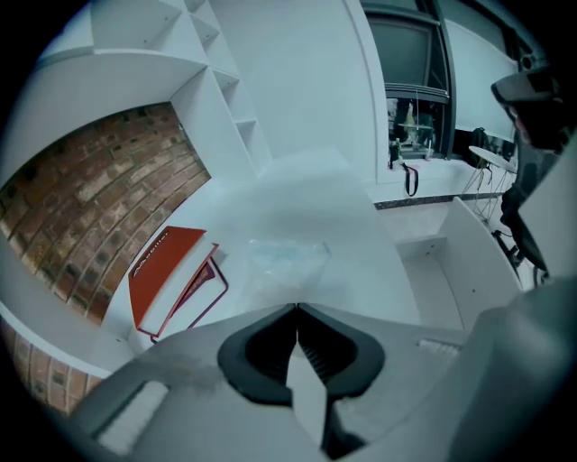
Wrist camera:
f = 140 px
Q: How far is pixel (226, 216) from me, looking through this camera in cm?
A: 37.9 cm.
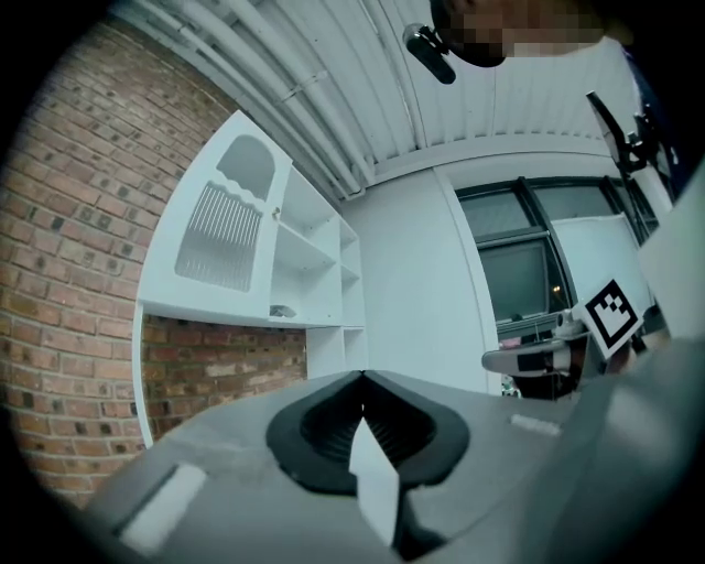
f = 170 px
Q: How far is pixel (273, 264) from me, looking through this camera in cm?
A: 72.6 cm.
